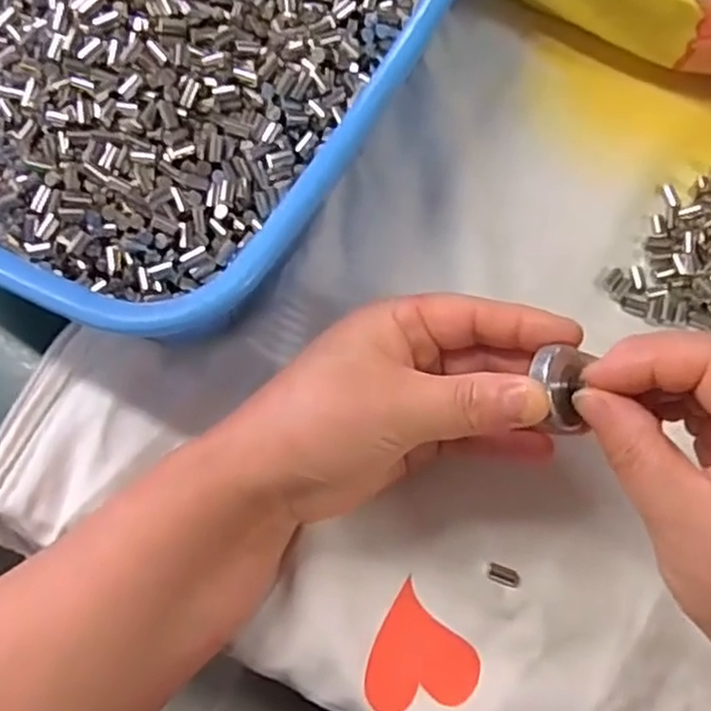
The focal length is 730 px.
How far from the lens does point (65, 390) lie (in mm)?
311

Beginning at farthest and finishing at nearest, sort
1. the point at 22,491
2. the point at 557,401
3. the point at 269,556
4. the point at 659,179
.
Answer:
the point at 659,179, the point at 22,491, the point at 269,556, the point at 557,401

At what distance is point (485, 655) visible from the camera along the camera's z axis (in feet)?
0.928

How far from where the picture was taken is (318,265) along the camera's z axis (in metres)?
0.335

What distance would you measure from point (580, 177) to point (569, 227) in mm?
29

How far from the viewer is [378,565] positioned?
0.292m

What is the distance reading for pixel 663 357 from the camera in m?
0.221

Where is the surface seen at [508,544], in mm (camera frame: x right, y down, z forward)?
(62, 77, 297)

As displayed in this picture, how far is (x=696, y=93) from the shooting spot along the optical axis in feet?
1.200

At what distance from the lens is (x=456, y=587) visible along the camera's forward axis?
11.50 inches

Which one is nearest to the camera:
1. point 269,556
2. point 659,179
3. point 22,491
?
point 269,556

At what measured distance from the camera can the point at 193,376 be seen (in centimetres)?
31.8

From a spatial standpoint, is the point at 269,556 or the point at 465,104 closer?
the point at 269,556

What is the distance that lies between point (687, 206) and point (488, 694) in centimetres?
23.7

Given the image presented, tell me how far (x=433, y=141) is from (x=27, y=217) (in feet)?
0.613

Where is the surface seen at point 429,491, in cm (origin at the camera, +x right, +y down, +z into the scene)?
(3.0, 5.6, 30.0)

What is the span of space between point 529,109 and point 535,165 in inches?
1.20

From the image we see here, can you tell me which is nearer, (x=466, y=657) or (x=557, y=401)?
(x=557, y=401)

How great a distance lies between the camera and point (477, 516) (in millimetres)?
299

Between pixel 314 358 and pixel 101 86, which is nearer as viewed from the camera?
pixel 314 358

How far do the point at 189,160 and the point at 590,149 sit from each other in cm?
19.4

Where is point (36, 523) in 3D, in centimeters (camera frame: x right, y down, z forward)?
(-13.1, 6.9, 30.0)

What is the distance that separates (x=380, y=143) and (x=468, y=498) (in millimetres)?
175
